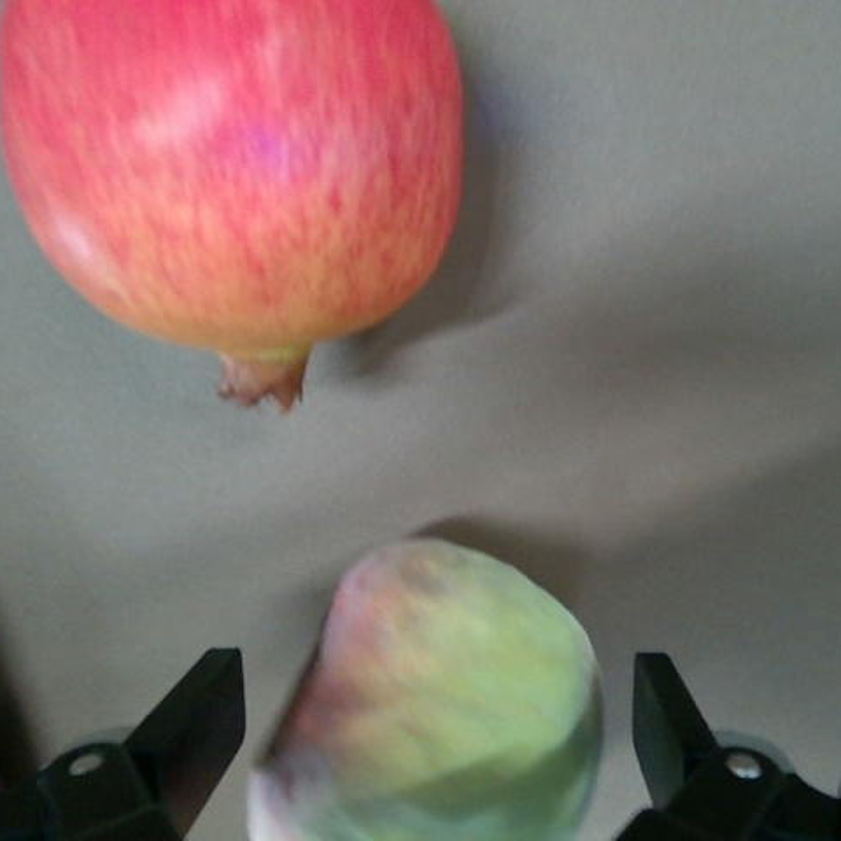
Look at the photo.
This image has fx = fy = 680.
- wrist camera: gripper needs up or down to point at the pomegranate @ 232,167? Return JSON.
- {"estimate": "up"}
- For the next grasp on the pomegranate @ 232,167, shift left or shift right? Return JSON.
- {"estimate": "left"}
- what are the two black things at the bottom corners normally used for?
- gripping and picking up objects
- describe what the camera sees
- A large red fruit with a small crown sits at the upper left on a plain grey surface, and a green and pinkish object lies between two black gripper fingers at the bottom.
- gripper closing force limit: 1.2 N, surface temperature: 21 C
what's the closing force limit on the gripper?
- The gripper's closing force limit is 1.2 N.
